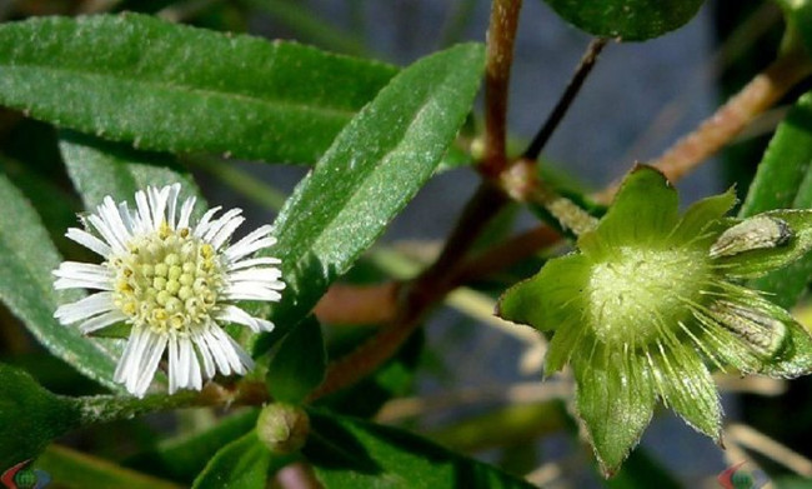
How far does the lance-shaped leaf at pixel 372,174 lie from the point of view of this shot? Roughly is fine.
7 centimeters

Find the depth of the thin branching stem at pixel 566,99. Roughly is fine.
8 centimeters

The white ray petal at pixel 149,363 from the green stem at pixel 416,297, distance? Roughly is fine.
2 centimeters

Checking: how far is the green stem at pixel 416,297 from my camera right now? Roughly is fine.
9 centimeters

